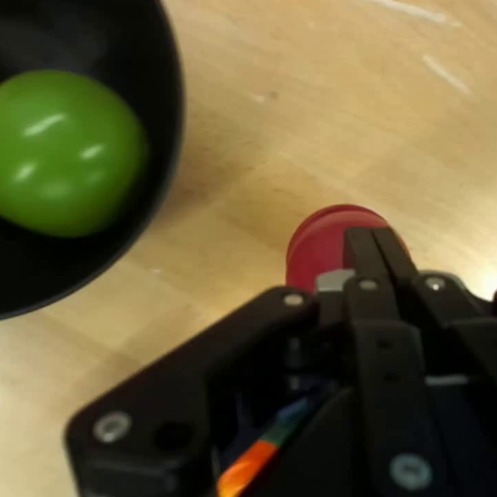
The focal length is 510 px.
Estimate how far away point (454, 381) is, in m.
0.097
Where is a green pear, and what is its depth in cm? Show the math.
Location: (38, 164)
Edge pixels: (15, 224), (58, 71)
Span in pixels = √((58 - 15)² + (224 - 71)²) = 159 px
Real span ≈ 6.3 cm
Depth = focal length × real span / span in pixels = 510 × 6.3 / 159 = 20.2 cm
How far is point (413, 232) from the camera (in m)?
0.278
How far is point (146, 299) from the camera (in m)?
0.268
